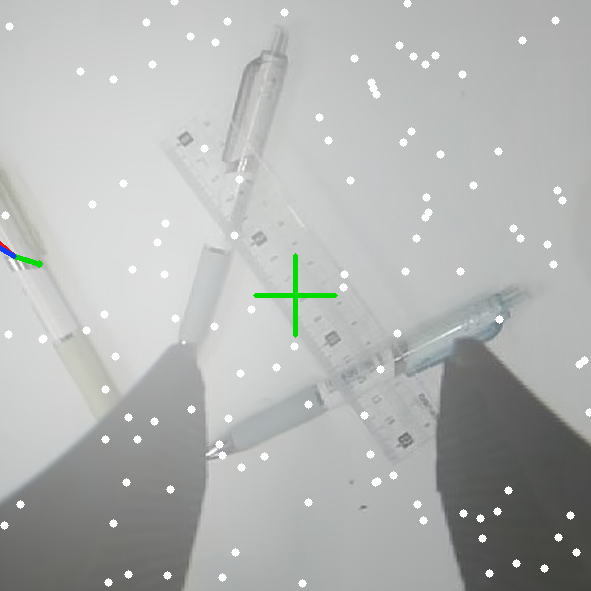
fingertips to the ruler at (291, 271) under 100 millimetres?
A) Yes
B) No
B) No
